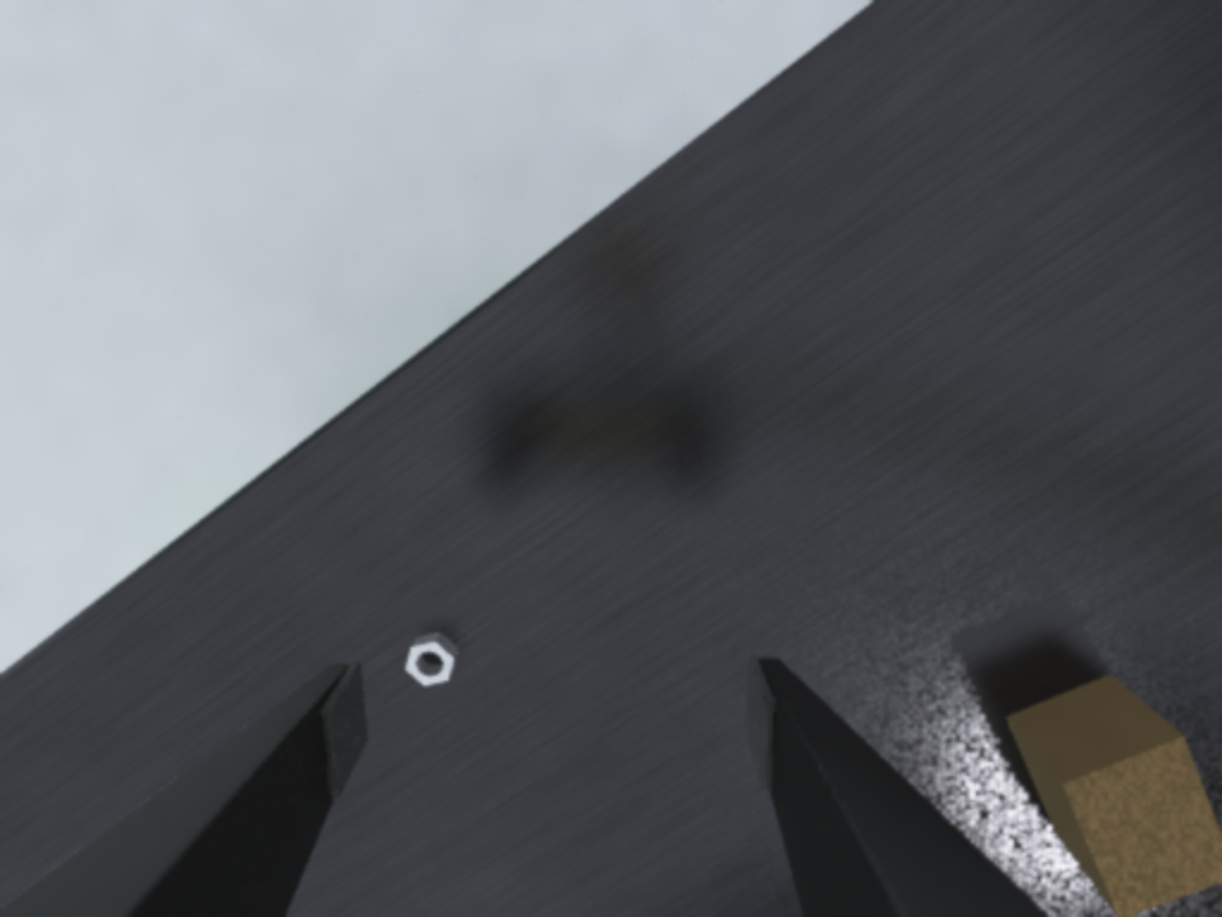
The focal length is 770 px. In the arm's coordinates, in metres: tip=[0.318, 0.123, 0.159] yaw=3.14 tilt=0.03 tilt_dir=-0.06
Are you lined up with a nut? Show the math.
Nut: at (428, 669)
Spot straight below the gripper: (579, 554)
Offset right in the image ≈ -0.046 m
Offset up in the image ≈ -0.036 m
Image right, in the arm's axes = (cos(yaw), sin(yaw)) = (cos(3.14), sin(3.14)) = (-1.000, 0.002)
Image up, in the arm's axes = (-sin(yaw), cos(yaw)) = (-0.002, -1.000)
Move = offset right × image right + offset up × image up = -0.046 × (-1.000, 0.002) + (-0.036) × (-0.002, -1.000) = (0.046, 0.036) m
New position = tip + move = (0.318, 0.123) + (0.046, 0.036) = (0.364, 0.159) m
Length of the move = √(0.046² + 0.036²) = 0.058 m
Lined up (within 0.02 m)? 0.058 ≥ 0.02, so no
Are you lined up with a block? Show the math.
Block: at (1120, 796)
Spot straight below the gripper: (579, 554)
Offset right in the image ≈ 0.145 m
Offset up in the image ≈ -0.058 m
Image right, in the arm's axes = (cos(yaw), sin(yaw)) = (cos(3.14), sin(3.14)) = (-1.000, 0.002)
Image up, in the arm's axes = (-sin(yaw), cos(yaw)) = (-0.002, -1.000)
Move = offset right × image right + offset up × image up = 0.145 × (-1.000, 0.002) + (-0.058) × (-0.002, -1.000) = (-0.145, 0.058) m
New position = tip + move = (0.318, 0.123) + (-0.145, 0.058) = (0.173, 0.181) m
Length of the move = √((-0.145)² + 0.058²) = 0.156 m
Lined up (within 0.02 m)? 0.156 ≥ 0.02, so no
